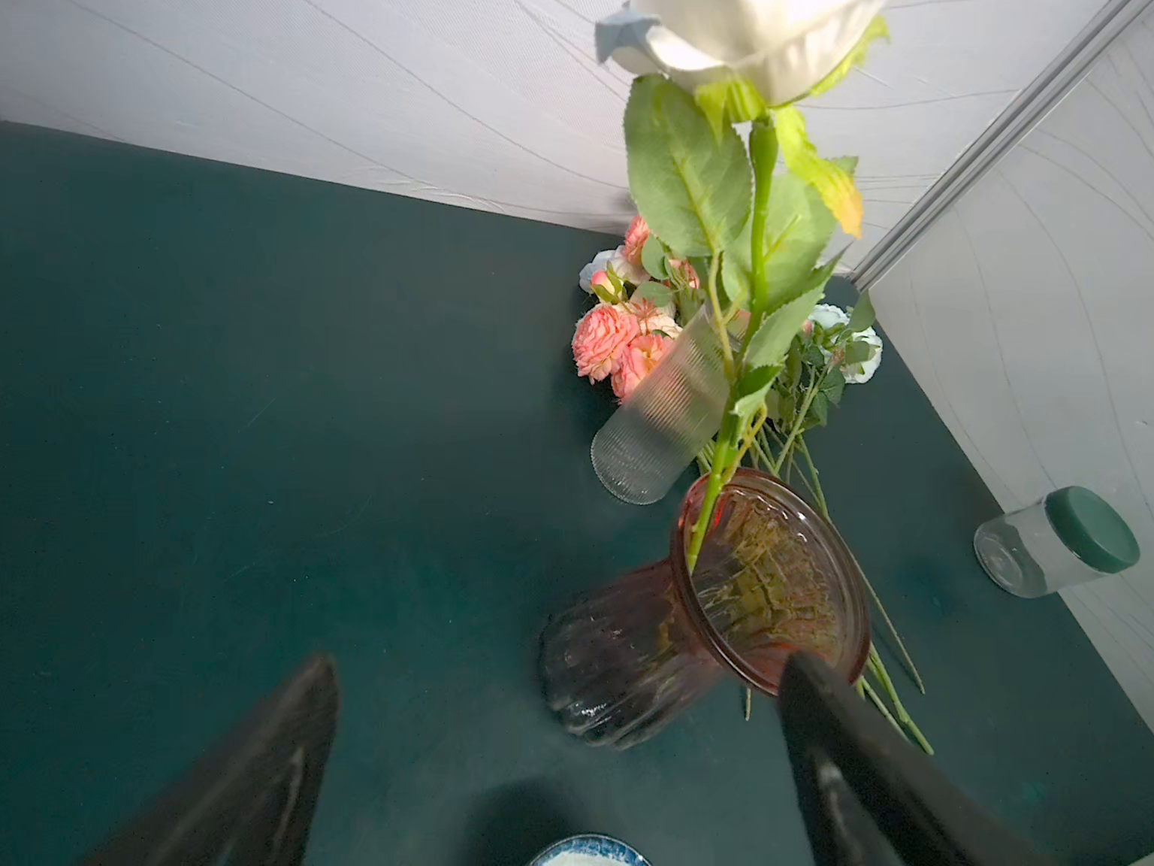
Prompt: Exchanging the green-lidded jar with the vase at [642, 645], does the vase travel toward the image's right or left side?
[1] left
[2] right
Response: 2

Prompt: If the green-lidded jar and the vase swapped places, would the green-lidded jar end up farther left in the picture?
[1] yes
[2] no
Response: 1

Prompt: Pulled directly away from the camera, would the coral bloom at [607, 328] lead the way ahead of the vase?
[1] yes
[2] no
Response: 1

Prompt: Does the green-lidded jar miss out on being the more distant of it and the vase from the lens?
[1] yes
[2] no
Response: 2

